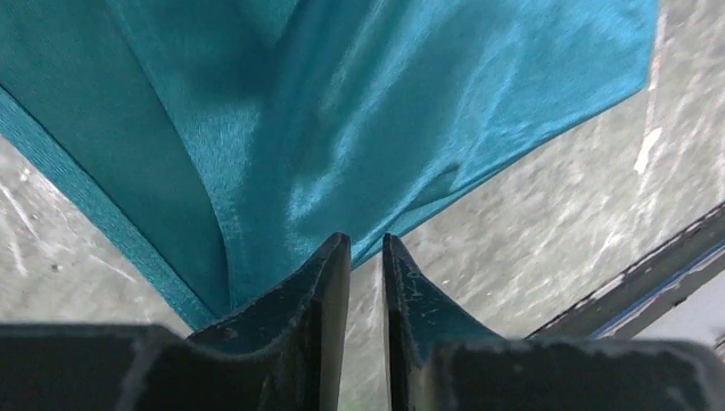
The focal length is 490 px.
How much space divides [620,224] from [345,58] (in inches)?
10.16

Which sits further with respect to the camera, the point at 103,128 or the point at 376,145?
the point at 376,145

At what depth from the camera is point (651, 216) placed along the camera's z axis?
34.7cm

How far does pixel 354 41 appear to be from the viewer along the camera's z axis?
0.533ft

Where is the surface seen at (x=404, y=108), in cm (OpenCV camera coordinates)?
(1.6, -3.7, 18.6)

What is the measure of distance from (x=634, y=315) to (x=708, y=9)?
10.96 inches

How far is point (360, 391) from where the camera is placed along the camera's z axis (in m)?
0.300

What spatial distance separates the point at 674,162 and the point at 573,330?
0.155 meters

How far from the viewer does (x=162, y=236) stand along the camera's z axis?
17.4 centimetres

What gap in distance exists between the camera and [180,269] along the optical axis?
18.2cm

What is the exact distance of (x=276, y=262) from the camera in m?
0.198

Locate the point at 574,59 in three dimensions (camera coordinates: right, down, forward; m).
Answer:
(0.096, -0.066, 0.215)

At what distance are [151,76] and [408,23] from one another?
85mm

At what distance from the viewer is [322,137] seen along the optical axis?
0.177 m

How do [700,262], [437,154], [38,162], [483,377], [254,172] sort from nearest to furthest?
1. [483,377]
2. [38,162]
3. [254,172]
4. [437,154]
5. [700,262]

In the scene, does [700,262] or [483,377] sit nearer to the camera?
[483,377]

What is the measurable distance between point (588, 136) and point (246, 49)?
19.3 cm

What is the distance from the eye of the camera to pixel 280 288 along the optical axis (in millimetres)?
101

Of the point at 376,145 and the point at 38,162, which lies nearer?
the point at 38,162

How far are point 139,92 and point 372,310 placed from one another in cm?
16.1

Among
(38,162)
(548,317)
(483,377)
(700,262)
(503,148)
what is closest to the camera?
(483,377)

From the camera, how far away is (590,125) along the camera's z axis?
256 mm

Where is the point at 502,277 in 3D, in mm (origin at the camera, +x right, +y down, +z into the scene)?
(87, 44, 301)
